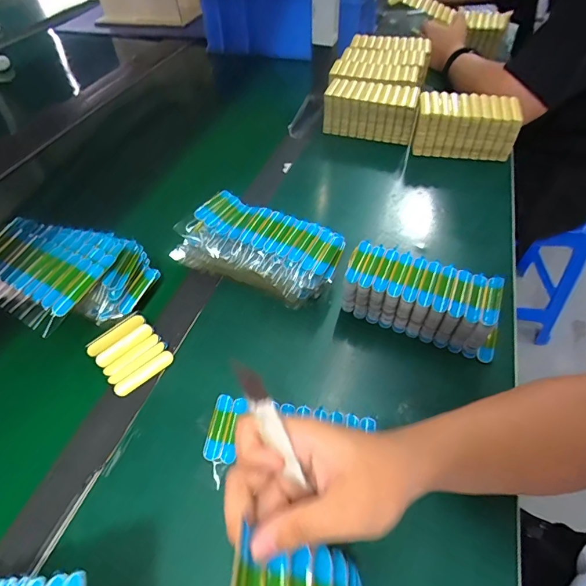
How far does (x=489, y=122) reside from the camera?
64.6 cm

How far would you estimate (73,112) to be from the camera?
4.342 ft

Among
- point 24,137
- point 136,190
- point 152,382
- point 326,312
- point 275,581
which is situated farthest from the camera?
point 136,190

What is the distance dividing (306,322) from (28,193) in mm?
1421

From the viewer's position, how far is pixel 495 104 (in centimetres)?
68.2

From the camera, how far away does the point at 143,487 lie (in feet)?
1.162

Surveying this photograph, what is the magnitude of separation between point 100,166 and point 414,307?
1421 mm

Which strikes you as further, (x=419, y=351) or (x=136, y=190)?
(x=136, y=190)

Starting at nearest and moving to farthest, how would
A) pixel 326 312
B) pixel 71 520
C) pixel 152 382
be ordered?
pixel 71 520 < pixel 152 382 < pixel 326 312

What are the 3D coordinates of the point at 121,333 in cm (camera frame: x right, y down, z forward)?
(-18.1, 4.3, 43.3)

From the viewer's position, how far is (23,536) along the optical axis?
0.328m

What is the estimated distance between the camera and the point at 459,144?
0.682 m

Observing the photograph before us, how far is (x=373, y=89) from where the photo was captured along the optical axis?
726mm

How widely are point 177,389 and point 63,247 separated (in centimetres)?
19.9

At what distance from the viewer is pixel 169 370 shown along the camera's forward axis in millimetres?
426

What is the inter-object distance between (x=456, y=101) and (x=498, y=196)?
0.173m

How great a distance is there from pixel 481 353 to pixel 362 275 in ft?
0.498

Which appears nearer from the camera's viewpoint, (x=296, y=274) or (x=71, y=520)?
(x=71, y=520)

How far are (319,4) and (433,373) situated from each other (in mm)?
678

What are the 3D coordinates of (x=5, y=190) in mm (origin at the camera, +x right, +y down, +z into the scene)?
(-992, -353, 1414)

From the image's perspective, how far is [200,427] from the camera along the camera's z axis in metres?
0.385

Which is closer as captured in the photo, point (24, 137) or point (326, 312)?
point (326, 312)

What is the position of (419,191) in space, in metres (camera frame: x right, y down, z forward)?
(0.197, -0.157, 0.637)
